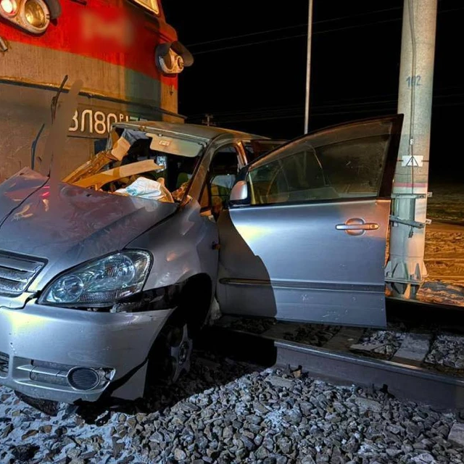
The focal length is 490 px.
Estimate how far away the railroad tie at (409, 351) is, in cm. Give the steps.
Edges: (391, 359), (431, 336)
Real size ≈ 35.5 cm
Size in pixels = √((431 − 391)² + (359 − 336)²) = 46 px
Depth = focal length × real size ÷ size in pixels = 490 × 35.5 ÷ 46 = 378.2 cm
